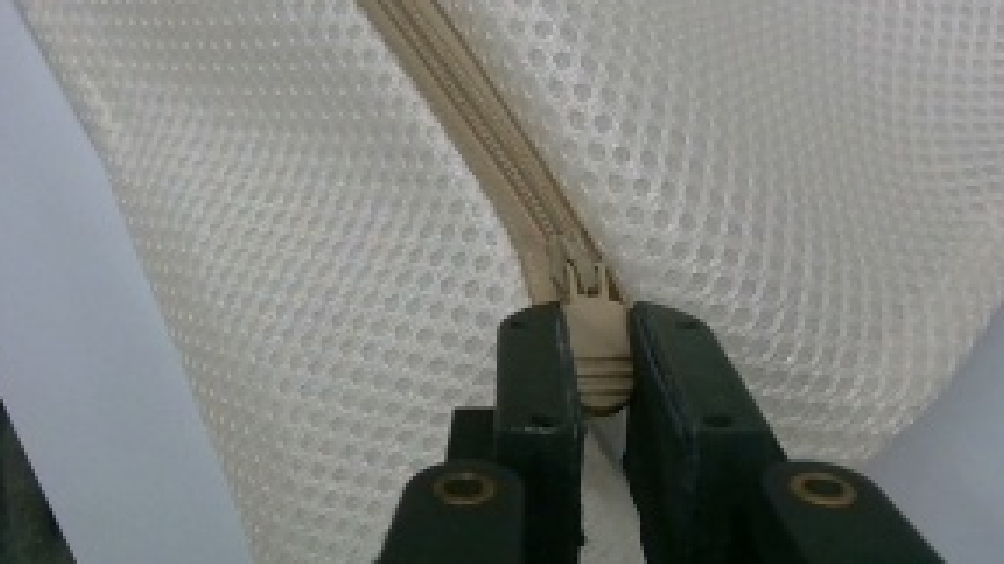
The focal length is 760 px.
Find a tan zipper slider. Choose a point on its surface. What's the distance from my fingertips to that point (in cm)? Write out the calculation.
Where the fingertips would meet: at (590, 362), depth ≈ 11.2 cm
Tan zipper slider: at (596, 313), depth ≈ 9.5 cm
Ahead = object depth - fingertip depth = 9.5 - 11.2 = -1.7 cm
Right of the fingertips ≈ -0.1 cm
Down from the fingertips ≈ -0.7 cm
Distance = √(ahead² + right² + down²) = √((-1.7)² + (-0.1)² + (-0.7)²) = 1.8 cm
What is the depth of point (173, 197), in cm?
13.2
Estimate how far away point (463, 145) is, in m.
0.102
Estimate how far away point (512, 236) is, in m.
0.099
